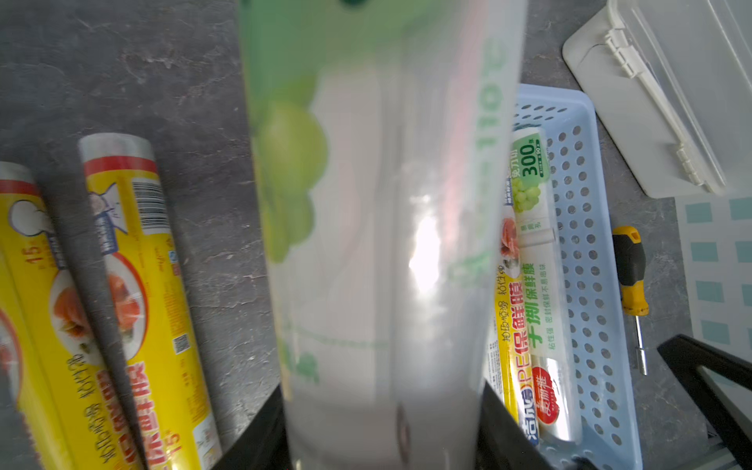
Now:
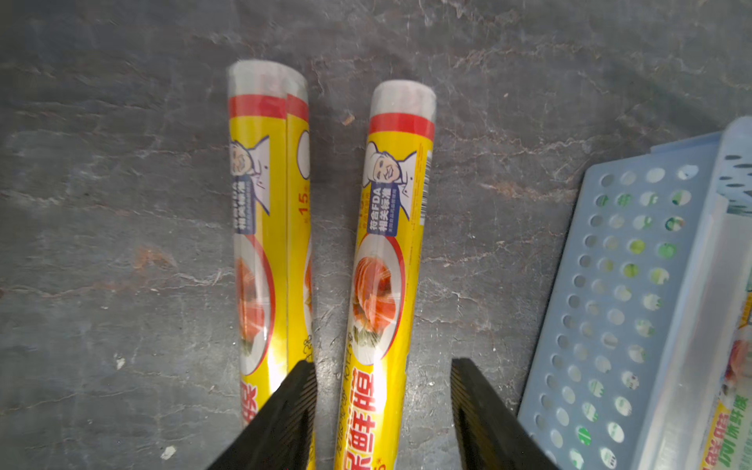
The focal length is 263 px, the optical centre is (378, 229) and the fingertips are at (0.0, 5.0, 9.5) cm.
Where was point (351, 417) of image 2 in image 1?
[136, 407]
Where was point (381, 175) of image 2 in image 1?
[94, 210]
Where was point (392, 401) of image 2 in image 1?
[162, 378]
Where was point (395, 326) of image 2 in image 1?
[144, 319]
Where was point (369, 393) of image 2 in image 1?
[139, 380]
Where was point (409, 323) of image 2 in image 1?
[165, 313]
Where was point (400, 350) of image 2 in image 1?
[157, 335]
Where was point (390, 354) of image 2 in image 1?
[146, 342]
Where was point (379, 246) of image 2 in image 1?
[109, 263]
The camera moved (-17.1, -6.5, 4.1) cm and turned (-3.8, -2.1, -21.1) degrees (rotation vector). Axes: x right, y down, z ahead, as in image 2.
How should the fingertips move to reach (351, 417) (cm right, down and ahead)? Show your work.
Same point in image 1: (136, 407)
Lens distortion: small
With the camera's turn undone = (136, 407) rotated by (3.8, 2.1, 21.1) degrees = (119, 288)
Shift in x = 119 − 351 = -232 px
Pixels from centre = 119 − 378 = -259 px
Depth = (focal length × move right − pixels from centre × move ahead) ÷ shift = (263 × (-17.1) − (-259) × 4.1) ÷ (-232) = (-4497.3 − (-1061.9)) ÷ (-232) = -3435.4 ÷ (-232) = 14.8 cm
Right of the camera ≈ -1.5 cm
Down from the camera ≈ 9.9 cm
Offset = (right, down, depth) − fingertips = (-1.5, 9.9, 14.8) − (0.0, 5.0, 9.5) = (-1.5, 4.9, 5.3) cm
Would closing now pinch that exact spot? no
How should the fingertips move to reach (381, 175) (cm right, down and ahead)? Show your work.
Same point in image 1: (94, 210)
Lens distortion: small
With the camera's turn undone = (94, 210) rotated by (3.8, 2.1, 21.1) degrees = (137, 96)
Shift in x = 137 − 381 = -244 px
Pixels from centre = 137 − 378 = -241 px
Depth = (focal length × move right − pixels from centre × move ahead) ÷ shift = (263 × (-17.1) − (-241) × 4.1) ÷ (-244) = (-4497.3 − (-988.1)) ÷ (-244) = -3509.2 ÷ (-244) = 14.4 cm
Right of the camera ≈ 0.2 cm
Down from the camera ≈ -2.8 cm
Offset = (right, down, depth) − fingertips = (0.2, -2.8, 14.4) − (0.0, 5.0, 9.5) = (0.2, -7.8, 4.9) cm
Would closing now pinch that exact spot? no
